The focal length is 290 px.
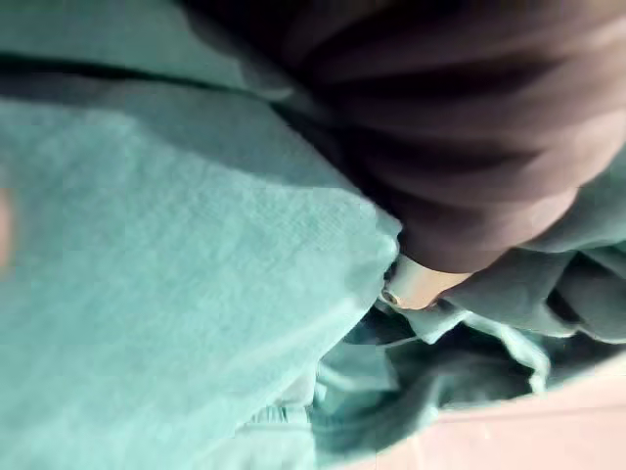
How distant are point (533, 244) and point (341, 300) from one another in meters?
0.05

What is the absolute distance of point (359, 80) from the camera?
6.2 centimetres

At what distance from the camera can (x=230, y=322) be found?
72 mm

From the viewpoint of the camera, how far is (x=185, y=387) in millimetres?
74

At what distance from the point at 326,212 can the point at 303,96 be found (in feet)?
0.09

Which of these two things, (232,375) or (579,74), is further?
(232,375)

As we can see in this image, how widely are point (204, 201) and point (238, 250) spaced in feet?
0.04

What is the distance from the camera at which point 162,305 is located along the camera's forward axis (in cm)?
6.4

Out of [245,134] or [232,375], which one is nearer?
[245,134]

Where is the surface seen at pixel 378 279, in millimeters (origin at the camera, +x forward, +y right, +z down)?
(87, 16, 10)

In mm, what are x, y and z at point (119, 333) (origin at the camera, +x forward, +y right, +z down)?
(63, -42, 18)

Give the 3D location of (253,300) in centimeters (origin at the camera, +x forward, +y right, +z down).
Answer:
(7.2, -1.6, 1.3)

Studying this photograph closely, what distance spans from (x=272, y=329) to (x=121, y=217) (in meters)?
0.04

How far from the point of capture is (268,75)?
62mm

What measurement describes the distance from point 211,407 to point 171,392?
15 mm

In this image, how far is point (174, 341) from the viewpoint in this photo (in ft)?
0.22

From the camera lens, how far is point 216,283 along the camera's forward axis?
67 mm

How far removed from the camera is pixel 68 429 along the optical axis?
66 mm

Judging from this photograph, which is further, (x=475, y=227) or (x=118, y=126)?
(x=475, y=227)

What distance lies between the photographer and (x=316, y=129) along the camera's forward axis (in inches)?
2.83
